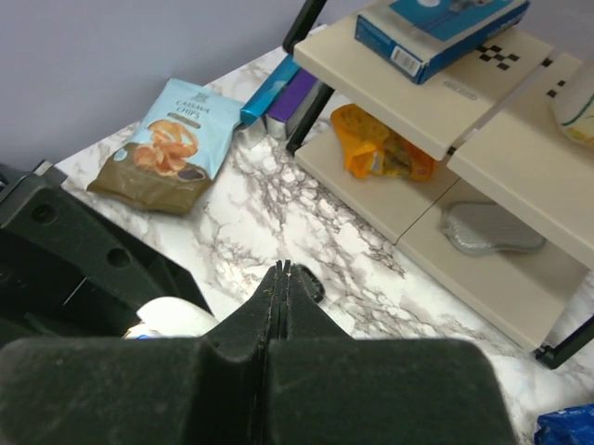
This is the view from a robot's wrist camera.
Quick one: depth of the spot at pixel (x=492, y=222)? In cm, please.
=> Depth: 54.8 cm.
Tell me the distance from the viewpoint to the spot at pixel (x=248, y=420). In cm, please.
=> It's roughly 6.3 cm from the lens.
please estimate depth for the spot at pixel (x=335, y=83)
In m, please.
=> It's 0.436 m away.
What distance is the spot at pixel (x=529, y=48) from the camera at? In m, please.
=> The camera is 0.459 m from the spot at pixel (x=529, y=48).
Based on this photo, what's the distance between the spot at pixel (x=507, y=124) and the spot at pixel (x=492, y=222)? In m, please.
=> Straight line: 0.198 m.
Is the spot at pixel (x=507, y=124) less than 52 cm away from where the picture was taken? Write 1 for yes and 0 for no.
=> 1
